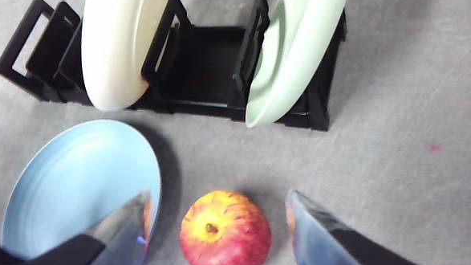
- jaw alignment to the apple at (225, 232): right: 0.4 centimetres, then down: 9.9 centimetres
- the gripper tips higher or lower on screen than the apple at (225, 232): higher
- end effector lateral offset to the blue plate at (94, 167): left: 14.9 centimetres
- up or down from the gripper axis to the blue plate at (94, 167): down
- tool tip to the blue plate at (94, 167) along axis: 27.1 centimetres
